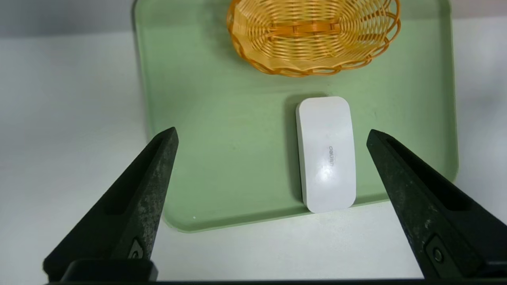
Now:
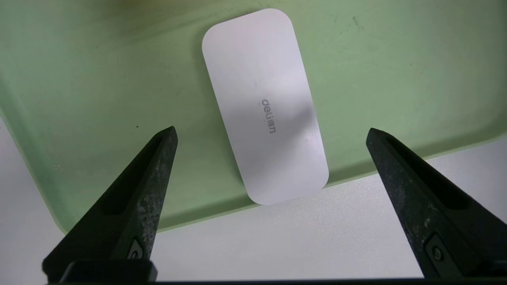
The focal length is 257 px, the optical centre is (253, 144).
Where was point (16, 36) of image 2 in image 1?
[171, 72]
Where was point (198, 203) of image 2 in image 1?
[262, 208]
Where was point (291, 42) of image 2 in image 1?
[348, 117]
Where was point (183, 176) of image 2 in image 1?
[257, 187]
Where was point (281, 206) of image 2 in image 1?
[316, 217]
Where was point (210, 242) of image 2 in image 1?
[263, 239]
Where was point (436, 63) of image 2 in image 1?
[413, 143]
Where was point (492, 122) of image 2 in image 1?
hidden
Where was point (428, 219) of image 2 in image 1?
on the gripper
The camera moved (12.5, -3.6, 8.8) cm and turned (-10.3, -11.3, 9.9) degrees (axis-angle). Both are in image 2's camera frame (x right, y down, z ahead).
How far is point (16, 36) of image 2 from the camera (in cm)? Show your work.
Match in image 1: (171, 72)
Lens distortion: small
Without the rotation = (171, 72) rotated by (10.3, 11.3, -9.9) degrees = (206, 35)
Parallax in x = 206 - 16 = 190 px
Pixels from centre = 206 - 253 = -47 px
Depth = (focal length * move right - pixels from centre * move ahead) / parallax = (257 * 12.5 - (-47) * 8.8) / 190 = (3212.5 - (-413.6)) / 190 = 3626.1 / 190 = 19.1 cm
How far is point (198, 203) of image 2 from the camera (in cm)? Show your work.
Match in image 1: (262, 208)
Lens distortion: small
Without the rotation = (262, 208) rotated by (10.3, 11.3, -9.9) degrees = (320, 155)
Parallax in x = 320 - 198 = 122 px
Pixels from centre = 320 - 253 = 67 px
Depth = (focal length * move right - pixels from centre * move ahead) / parallax = (257 * 12.5 - 67 * 8.8) / 122 = (3212.5 - 589.6) / 122 = 2622.9 / 122 = 21.5 cm
